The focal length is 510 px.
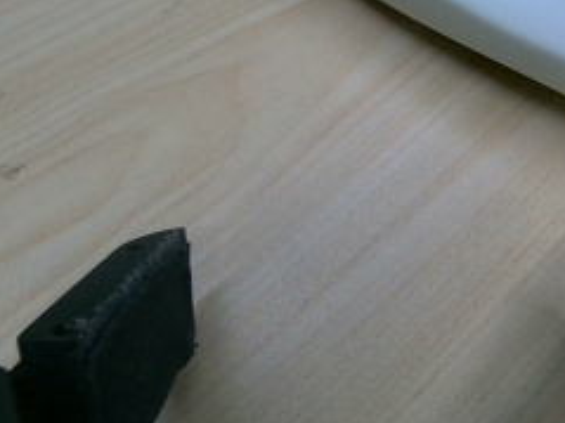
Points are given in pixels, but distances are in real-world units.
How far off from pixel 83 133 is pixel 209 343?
0.07 meters

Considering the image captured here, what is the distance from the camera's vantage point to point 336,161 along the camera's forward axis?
4.92 inches

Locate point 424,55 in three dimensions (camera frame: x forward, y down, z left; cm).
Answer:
(13.9, -4.3, -3.9)

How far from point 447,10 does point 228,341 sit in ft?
0.30

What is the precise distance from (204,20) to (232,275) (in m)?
0.08

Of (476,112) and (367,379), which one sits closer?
(367,379)

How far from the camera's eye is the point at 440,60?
0.14 metres

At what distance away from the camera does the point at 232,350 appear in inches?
4.15

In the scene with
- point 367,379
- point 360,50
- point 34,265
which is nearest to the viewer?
point 367,379

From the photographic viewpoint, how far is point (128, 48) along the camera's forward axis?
0.15 meters

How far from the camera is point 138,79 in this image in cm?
14.5

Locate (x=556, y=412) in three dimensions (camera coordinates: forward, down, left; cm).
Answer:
(9.2, 3.9, -5.3)

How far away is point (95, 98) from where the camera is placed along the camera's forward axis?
143mm

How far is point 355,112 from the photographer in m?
0.13

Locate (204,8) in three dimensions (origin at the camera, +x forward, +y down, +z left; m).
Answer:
(0.157, -0.060, 0.022)

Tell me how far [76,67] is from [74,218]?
0.05 metres

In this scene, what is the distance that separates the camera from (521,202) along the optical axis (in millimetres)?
114

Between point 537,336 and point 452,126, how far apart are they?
0.183 feet

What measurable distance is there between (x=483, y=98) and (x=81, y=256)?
0.10 meters

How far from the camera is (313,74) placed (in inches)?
5.50

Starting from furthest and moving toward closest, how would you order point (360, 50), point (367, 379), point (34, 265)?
point (360, 50), point (34, 265), point (367, 379)

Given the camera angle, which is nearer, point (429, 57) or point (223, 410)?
point (223, 410)

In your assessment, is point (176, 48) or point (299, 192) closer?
point (299, 192)
